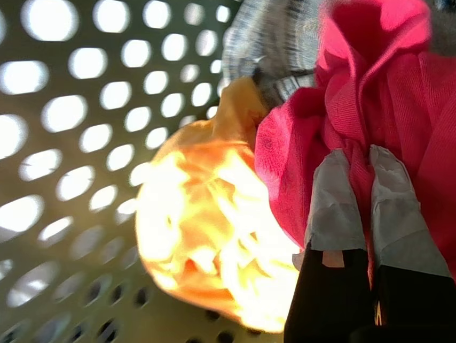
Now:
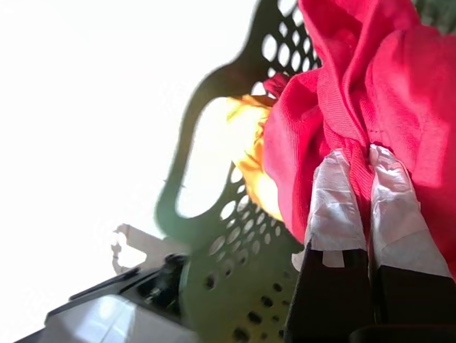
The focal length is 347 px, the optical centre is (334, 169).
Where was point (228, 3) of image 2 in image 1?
out of view
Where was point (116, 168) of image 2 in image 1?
out of view
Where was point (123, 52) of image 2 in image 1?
out of view
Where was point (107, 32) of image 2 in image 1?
out of view
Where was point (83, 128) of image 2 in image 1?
out of view
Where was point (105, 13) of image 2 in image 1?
out of view
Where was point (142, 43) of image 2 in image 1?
out of view
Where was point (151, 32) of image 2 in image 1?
out of view
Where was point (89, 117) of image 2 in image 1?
out of view
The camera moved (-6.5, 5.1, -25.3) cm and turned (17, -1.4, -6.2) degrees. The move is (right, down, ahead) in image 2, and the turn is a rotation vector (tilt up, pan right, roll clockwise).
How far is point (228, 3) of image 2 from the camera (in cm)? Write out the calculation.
In image 1: out of view, so can't triangulate
Estimated depth ≈ 57.2 cm
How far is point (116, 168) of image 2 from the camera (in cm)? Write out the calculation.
In image 1: out of view, so can't triangulate
Estimated depth ≈ 66.6 cm
